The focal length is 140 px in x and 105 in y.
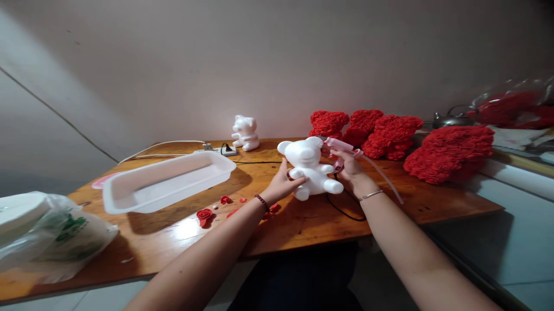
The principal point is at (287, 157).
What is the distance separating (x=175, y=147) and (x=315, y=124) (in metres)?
0.69

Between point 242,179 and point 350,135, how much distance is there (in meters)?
0.61

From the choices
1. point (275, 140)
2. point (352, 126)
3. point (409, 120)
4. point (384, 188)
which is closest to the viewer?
point (384, 188)

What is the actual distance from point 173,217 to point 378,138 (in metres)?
0.76

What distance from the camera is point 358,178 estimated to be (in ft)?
1.08

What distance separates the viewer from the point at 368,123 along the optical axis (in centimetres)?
64.5

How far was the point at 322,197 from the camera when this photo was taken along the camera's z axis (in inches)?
15.27

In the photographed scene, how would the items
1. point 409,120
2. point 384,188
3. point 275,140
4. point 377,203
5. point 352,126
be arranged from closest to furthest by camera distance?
point 377,203 → point 384,188 → point 409,120 → point 352,126 → point 275,140

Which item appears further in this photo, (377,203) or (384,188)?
(384,188)

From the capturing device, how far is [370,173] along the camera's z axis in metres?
0.51

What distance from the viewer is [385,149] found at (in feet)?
1.90

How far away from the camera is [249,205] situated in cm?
26.2

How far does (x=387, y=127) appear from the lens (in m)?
0.54

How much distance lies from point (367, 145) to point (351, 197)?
0.38 metres

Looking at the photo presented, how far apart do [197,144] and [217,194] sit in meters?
0.47

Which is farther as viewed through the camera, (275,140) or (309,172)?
(275,140)

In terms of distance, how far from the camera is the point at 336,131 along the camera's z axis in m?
0.58

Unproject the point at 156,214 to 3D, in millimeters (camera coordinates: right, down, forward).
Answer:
(-322, 186, 335)

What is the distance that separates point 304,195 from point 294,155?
12.6 centimetres

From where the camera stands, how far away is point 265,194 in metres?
0.28

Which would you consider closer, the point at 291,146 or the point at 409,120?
the point at 291,146

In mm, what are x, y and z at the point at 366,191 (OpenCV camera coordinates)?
(185, 108, 319)

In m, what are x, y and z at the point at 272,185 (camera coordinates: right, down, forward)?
(-0.032, 0.082, 0.302)
